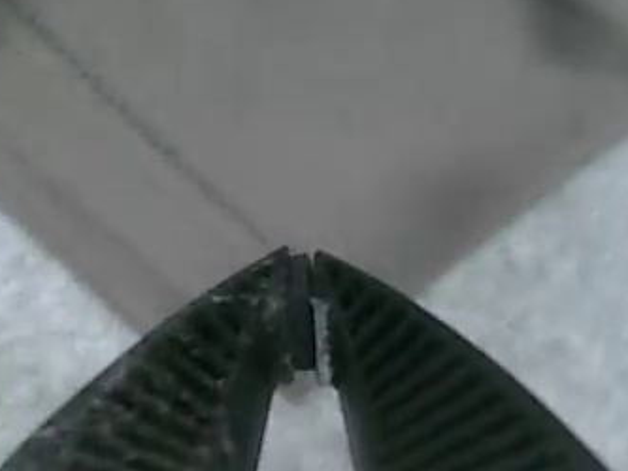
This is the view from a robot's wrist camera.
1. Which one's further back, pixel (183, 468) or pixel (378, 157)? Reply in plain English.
Pixel (378, 157) is the more distant one.
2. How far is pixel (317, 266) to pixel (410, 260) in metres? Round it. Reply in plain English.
Around 0.03 metres.
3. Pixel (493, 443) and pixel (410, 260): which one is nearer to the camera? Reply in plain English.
The nearer one is pixel (493, 443).
